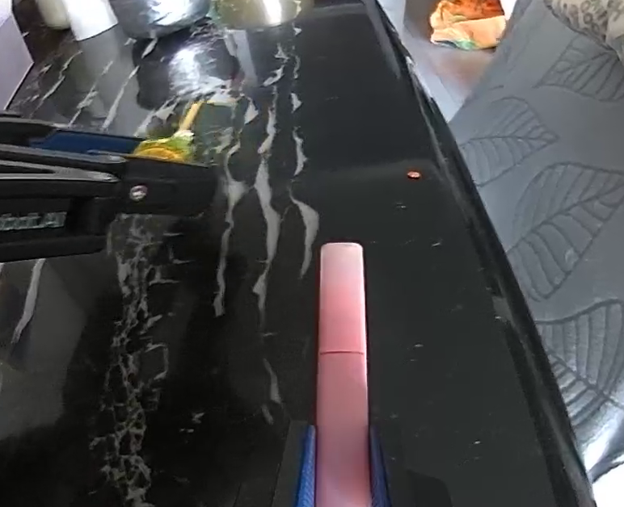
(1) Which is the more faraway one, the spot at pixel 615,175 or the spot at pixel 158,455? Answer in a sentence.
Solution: In terms of distance to the camera, between the spot at pixel 615,175 and the spot at pixel 158,455 the larger belongs to the spot at pixel 615,175.
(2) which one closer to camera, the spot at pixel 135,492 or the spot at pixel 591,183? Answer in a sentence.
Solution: Between the spot at pixel 591,183 and the spot at pixel 135,492, the nearer to the camera turns out to be the spot at pixel 135,492.
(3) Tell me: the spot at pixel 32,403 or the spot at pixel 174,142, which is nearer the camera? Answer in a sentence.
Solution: Of the spot at pixel 32,403 and the spot at pixel 174,142, nearest the camera position is the spot at pixel 32,403.
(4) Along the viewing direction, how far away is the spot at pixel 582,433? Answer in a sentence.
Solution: Measured from the camera, the spot at pixel 582,433 is 26.5 cm away.
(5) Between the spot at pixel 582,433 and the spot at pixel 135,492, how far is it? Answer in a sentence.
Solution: Going straight from the spot at pixel 135,492 to the spot at pixel 582,433 covers 26.6 cm.
